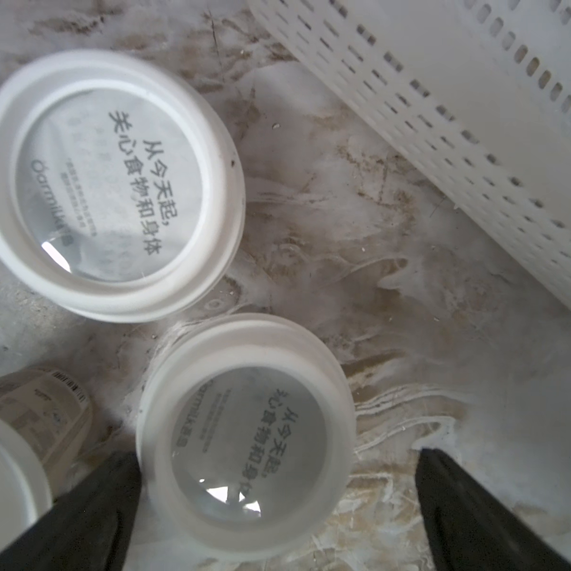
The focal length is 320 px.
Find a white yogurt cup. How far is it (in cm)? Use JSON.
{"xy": [111, 187], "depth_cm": 9.4}
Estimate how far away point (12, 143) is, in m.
0.082
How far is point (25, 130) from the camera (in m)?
0.084
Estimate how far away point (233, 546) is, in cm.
9.6
